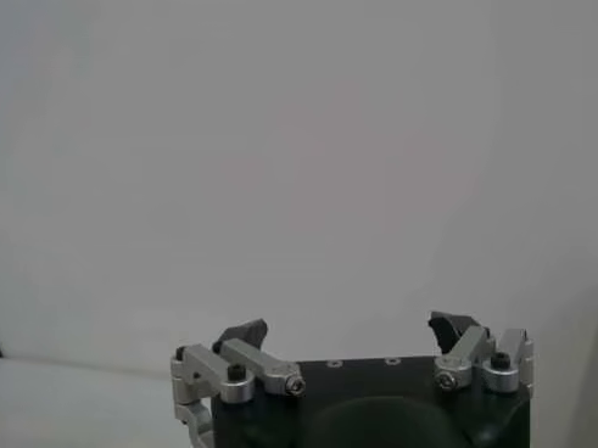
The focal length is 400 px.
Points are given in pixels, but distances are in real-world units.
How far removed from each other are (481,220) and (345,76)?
249 millimetres

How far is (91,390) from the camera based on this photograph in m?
0.522

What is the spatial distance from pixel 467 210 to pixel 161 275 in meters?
0.411

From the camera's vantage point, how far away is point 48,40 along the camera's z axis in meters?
0.541

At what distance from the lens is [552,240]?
1.589 feet

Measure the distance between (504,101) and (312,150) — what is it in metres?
0.243

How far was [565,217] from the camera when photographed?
47.9cm

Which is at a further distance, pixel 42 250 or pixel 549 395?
pixel 42 250

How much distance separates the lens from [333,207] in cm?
51.3

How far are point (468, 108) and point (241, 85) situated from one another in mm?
282

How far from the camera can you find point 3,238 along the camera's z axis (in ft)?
1.863

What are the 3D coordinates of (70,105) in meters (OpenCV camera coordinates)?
(-0.296, -0.154, 0.544)

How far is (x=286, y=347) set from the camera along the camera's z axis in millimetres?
543

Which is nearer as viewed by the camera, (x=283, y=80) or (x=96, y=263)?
(x=283, y=80)

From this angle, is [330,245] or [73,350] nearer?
[330,245]

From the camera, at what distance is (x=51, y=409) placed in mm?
470

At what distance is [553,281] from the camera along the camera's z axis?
490 mm

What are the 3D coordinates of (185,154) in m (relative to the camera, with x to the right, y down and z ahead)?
(-0.145, -0.090, 0.531)

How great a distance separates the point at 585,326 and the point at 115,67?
0.695 m

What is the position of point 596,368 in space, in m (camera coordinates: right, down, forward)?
(0.394, 0.191, 0.495)

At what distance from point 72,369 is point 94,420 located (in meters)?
0.145
